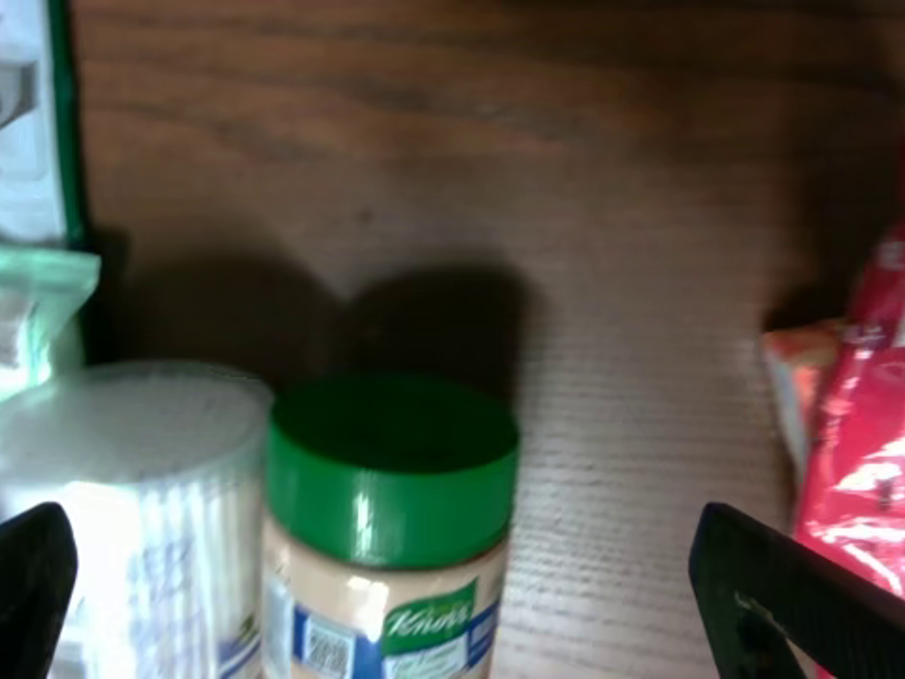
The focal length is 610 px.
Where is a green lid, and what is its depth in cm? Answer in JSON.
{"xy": [394, 444], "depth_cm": 14.4}
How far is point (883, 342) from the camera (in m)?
0.115
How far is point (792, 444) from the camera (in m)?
0.156
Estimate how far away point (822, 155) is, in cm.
14.9
